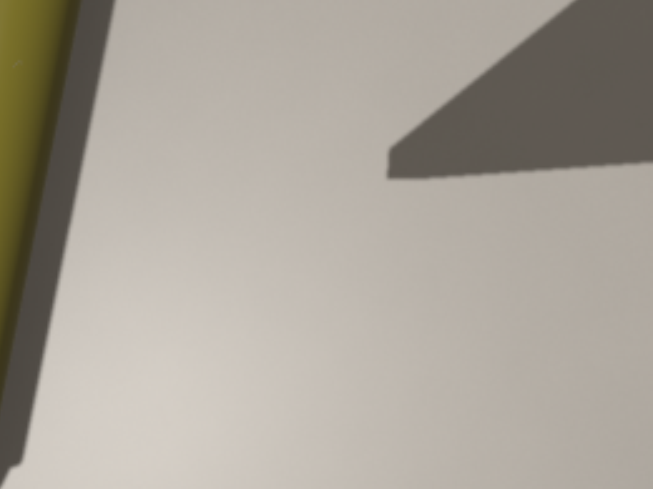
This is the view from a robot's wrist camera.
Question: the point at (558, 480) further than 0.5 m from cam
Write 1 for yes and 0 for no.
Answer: 0

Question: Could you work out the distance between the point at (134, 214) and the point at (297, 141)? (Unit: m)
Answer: 0.031

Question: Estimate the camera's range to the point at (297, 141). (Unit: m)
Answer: 0.202

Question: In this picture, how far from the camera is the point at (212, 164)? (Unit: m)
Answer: 0.205

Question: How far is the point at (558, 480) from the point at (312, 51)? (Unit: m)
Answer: 0.083

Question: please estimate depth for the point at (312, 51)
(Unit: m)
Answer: 0.200

